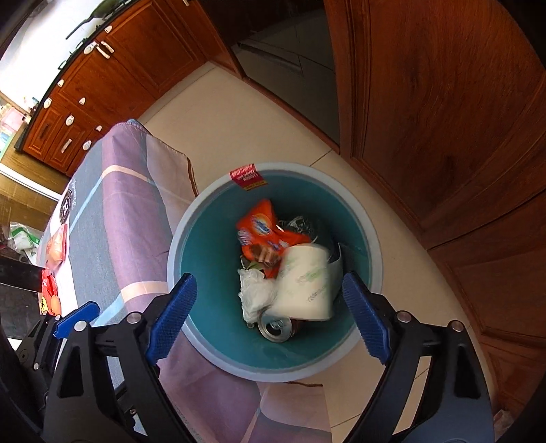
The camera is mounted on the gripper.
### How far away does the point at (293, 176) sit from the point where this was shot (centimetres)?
In this image, the depth of the point at (293, 176) is roughly 22.5 centimetres.

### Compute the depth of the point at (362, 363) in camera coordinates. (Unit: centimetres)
Seen from the camera, the point at (362, 363) lies at a depth of 47.3 centimetres.

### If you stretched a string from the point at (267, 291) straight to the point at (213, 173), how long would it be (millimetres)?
Taking depth into account, the point at (267, 291) and the point at (213, 173) are 650 millimetres apart.

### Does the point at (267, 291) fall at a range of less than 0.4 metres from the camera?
Yes.

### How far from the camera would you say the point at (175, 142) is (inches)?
Seen from the camera, the point at (175, 142) lies at a depth of 37.7 inches.

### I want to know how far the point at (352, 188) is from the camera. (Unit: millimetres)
The range from the camera to the point at (352, 188) is 625 millimetres.

